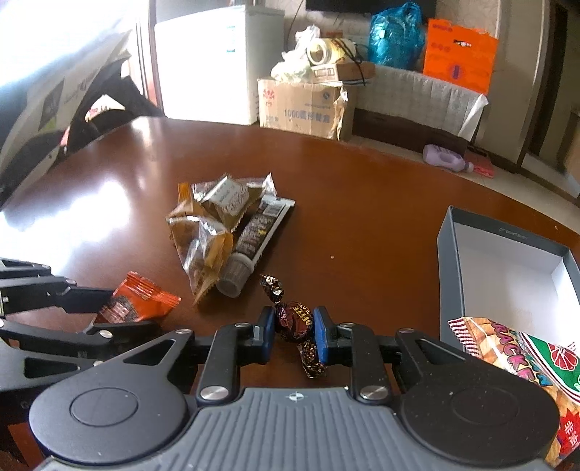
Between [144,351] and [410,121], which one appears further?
[410,121]

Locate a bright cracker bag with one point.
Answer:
(526, 362)

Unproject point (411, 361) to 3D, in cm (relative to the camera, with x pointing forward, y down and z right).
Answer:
(6.9, 3.4, 3.4)

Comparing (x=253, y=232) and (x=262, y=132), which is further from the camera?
(x=262, y=132)

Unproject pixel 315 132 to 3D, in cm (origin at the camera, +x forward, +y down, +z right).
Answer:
(135.8, -61.9, 10.2)

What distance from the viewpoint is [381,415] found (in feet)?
0.155

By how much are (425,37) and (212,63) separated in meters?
1.369

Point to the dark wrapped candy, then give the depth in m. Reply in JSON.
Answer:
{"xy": [294, 321], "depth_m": 0.134}

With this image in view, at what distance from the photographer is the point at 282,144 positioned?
404 mm

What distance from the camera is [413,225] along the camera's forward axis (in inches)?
10.49

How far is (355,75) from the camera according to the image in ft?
3.776

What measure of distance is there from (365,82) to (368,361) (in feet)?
4.868

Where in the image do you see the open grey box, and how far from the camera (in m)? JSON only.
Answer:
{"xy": [508, 268], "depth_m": 0.214}

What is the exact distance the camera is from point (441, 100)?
1.221m

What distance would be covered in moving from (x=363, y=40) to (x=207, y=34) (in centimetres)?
110.5

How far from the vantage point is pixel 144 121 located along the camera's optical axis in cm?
56.5

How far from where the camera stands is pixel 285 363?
16.2cm

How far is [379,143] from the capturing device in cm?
155.3

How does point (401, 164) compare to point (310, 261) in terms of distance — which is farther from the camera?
point (401, 164)

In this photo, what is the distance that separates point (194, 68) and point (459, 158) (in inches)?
73.31
